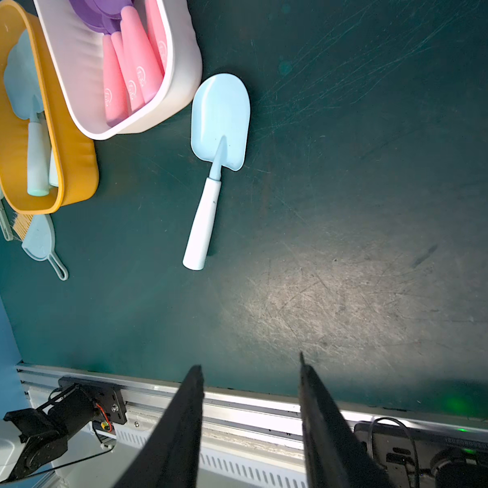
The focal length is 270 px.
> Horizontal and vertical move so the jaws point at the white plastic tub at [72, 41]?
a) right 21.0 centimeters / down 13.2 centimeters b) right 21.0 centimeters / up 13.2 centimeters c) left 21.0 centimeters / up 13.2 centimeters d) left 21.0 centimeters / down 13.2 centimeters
c
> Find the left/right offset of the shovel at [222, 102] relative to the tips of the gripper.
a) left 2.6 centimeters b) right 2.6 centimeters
a
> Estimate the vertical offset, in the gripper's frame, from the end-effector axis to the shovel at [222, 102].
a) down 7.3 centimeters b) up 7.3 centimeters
b
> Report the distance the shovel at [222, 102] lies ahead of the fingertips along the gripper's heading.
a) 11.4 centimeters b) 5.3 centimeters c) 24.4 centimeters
c
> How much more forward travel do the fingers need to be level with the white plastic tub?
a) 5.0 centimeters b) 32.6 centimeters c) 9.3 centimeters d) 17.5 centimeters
b
